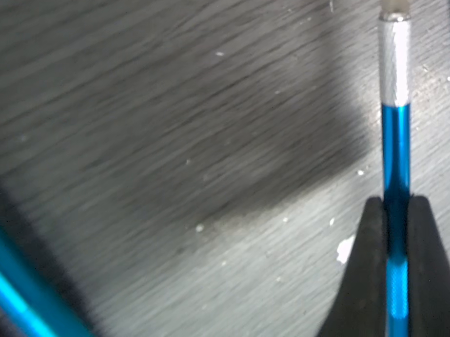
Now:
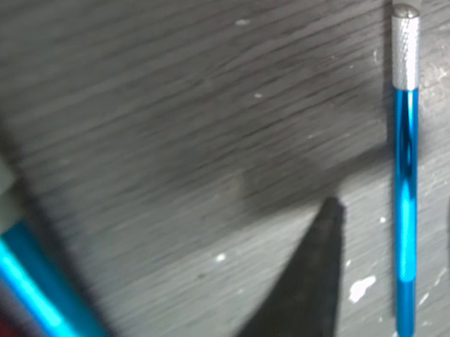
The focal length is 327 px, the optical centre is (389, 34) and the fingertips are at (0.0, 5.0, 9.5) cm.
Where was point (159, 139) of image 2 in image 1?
[121, 106]
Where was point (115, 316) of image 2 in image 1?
[92, 304]
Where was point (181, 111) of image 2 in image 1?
[142, 75]
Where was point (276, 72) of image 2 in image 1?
[235, 28]
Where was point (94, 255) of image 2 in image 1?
[64, 238]
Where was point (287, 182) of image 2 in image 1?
[260, 141]
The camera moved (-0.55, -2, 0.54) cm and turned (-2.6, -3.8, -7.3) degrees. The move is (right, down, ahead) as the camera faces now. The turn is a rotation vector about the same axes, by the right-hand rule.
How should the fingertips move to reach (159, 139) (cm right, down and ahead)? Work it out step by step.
Match in image 1: (121, 106)
Lens distortion: small
Without the rotation = (121, 106) rotated by (2.6, 3.8, 7.3) degrees = (151, 56)
Disparity in y = 56 - 139 = -83 px
Pixels from centre = 56 - 34 = 22 px
Depth = (focal length × move down - pixels from centre × move ahead) / disparity = (327 × (-2) - 22 × 0.54) / (-83) = (-654 - 11.88) / (-83) = -665.88 / (-83) = 8.0 cm
Right of the camera ≈ -5.7 cm
Down from the camera ≈ 2.4 cm
From the fingertips = (right, down, depth) - fingertips = (-5.7, 2.4, 8.0) - (0.0, 5.0, 9.5) = (-5.7, -2.6, -1.5) cm
Would the fingertips close on that exact spot? no
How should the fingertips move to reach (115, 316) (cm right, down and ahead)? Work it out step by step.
Match in image 1: (92, 304)
Lens distortion: small
Without the rotation = (92, 304) rotated by (2.6, 3.8, 7.3) degrees = (110, 231)
Disparity in y = 231 - 316 = -85 px
Pixels from centre = 231 - 34 = 197 px
Depth = (focal length × move down - pixels from centre × move ahead) / disparity = (327 × (-2) - 197 × 0.54) / (-85) = (-654 - 106.38) / (-85) = -760.38 / (-85) = 8.9 cm
Right of the camera ≈ -7.5 cm
Down from the camera ≈ 7.2 cm
From the fingertips = (right, down, depth) - fingertips = (-7.5, 7.2, 8.9) - (0.0, 5.0, 9.5) = (-7.5, 2.2, -0.6) cm
Would the fingertips close on that exact spot? no
